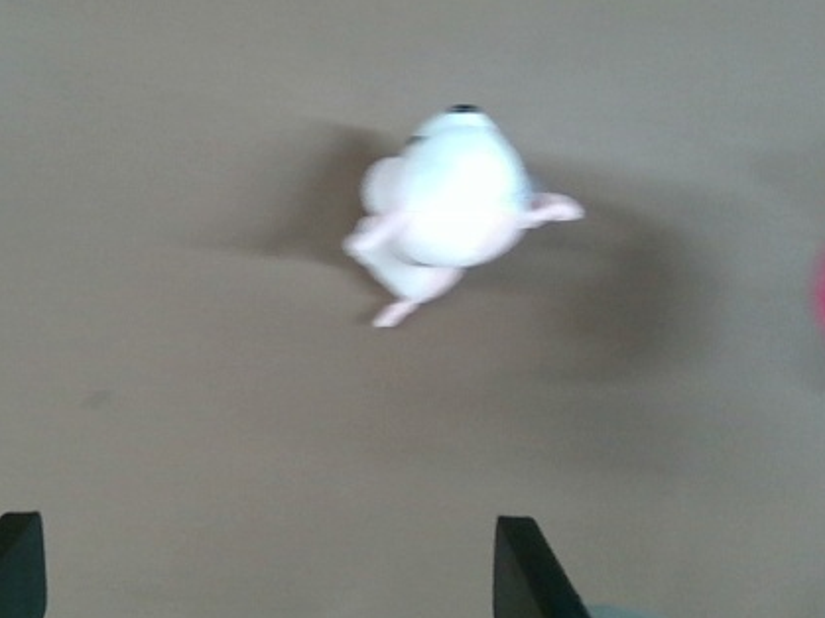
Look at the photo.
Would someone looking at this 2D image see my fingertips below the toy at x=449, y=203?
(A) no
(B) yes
B
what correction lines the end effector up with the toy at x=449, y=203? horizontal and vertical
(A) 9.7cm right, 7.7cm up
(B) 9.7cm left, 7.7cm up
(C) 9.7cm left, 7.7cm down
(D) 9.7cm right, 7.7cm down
A
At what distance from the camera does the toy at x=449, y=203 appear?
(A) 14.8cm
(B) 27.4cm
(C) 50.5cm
C
